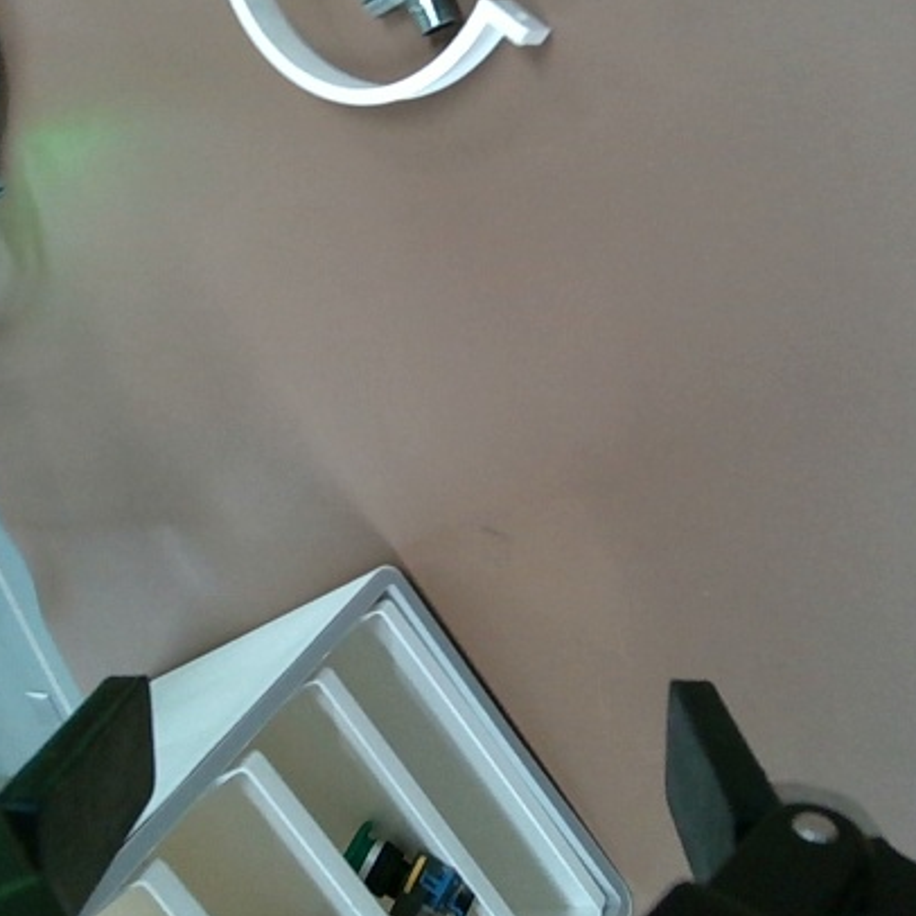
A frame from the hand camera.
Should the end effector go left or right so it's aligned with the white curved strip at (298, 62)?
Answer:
left
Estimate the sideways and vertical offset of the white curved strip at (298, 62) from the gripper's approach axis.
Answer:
left: 72 mm, up: 204 mm
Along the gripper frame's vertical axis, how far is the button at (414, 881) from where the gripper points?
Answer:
down: 241 mm
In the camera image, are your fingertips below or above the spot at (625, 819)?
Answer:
above
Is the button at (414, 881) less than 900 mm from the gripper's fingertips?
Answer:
yep
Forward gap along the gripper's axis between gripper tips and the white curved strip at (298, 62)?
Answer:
286 mm
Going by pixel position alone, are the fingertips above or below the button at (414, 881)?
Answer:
above
